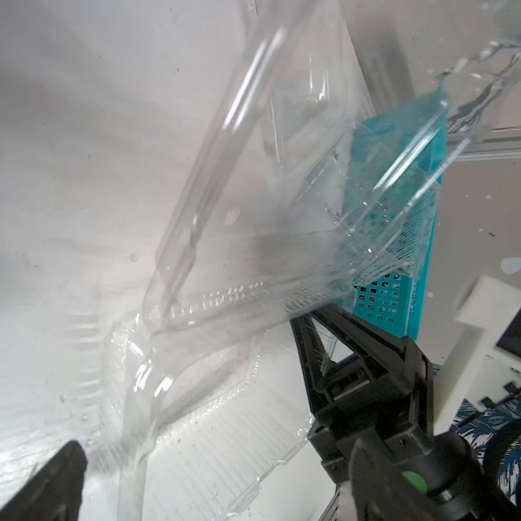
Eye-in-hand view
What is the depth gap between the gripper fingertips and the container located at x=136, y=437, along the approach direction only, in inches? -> 2.8 inches
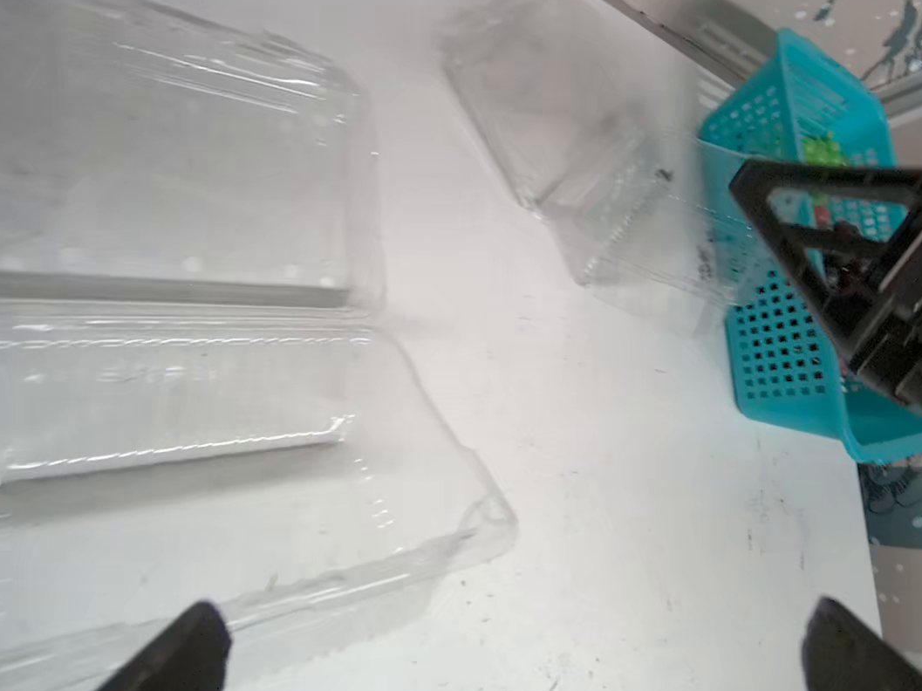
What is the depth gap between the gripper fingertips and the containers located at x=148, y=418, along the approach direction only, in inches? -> 5.4 inches
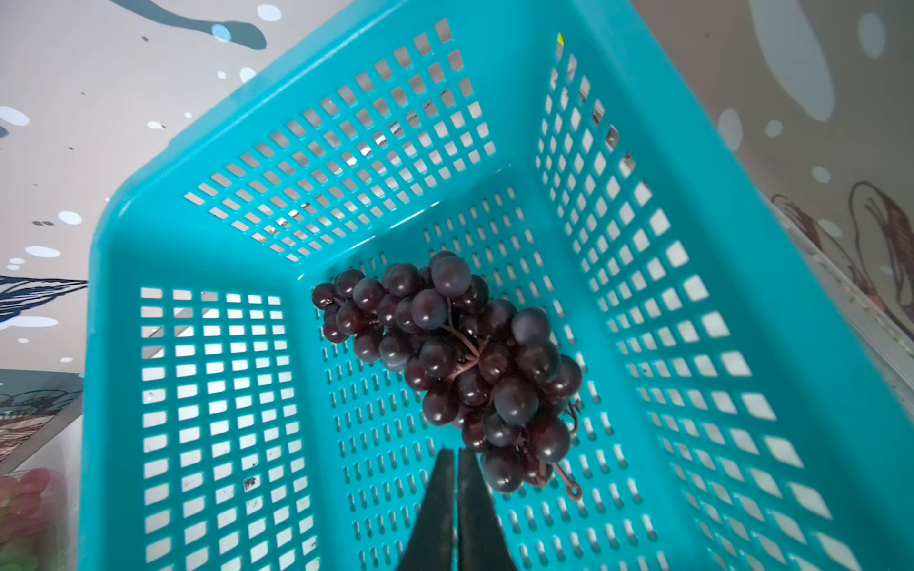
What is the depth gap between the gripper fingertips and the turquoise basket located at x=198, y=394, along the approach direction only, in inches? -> 2.6 inches
